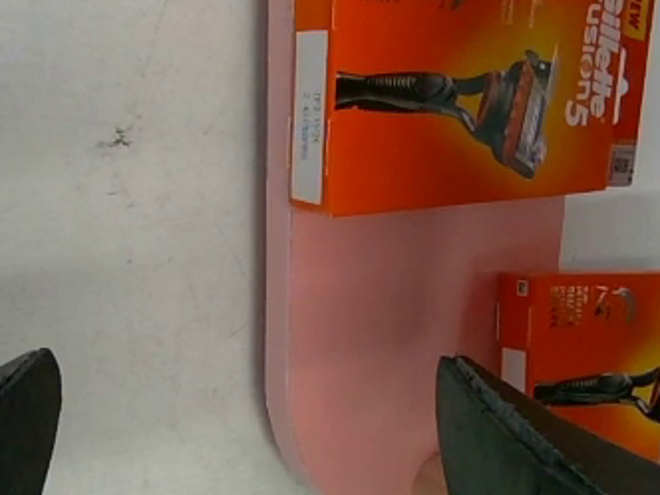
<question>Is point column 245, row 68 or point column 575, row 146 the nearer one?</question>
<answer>point column 245, row 68</answer>
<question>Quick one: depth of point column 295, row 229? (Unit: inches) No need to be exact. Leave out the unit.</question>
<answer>12</answer>
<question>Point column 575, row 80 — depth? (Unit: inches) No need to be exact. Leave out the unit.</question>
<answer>14</answer>
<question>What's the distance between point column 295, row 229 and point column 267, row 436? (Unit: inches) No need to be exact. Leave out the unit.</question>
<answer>4</answer>
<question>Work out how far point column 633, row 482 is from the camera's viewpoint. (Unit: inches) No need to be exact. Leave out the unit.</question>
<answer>3</answer>
